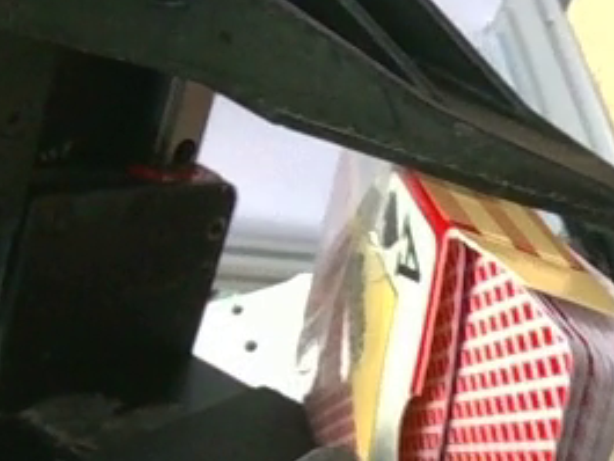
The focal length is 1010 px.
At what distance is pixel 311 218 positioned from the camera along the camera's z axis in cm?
81.6

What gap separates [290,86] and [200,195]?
0.062 metres

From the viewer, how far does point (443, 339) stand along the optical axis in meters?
0.129

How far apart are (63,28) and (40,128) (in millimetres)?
35

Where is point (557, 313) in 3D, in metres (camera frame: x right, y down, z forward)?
(0.027, 0.009, 0.107)

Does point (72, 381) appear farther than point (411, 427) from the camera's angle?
Yes

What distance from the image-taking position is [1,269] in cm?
17.9

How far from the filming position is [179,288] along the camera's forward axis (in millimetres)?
208

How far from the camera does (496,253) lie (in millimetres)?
119

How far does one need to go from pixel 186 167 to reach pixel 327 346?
0.154ft

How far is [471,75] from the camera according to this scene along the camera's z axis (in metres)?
0.174

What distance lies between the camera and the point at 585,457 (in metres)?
0.103

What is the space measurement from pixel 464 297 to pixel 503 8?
0.580 m

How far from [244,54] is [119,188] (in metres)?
0.053

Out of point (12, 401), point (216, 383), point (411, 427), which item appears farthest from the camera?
point (216, 383)

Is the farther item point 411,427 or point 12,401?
point 12,401

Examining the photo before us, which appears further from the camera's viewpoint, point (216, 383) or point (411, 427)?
point (216, 383)

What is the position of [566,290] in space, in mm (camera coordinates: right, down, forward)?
(30, 7, 115)

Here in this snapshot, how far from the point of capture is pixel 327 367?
18.3 cm

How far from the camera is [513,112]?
0.167m

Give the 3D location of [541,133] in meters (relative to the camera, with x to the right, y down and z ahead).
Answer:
(0.038, -0.016, 0.162)

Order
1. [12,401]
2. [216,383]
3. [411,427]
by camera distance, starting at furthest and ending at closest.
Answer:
[216,383] > [12,401] > [411,427]

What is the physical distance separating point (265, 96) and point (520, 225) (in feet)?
0.127
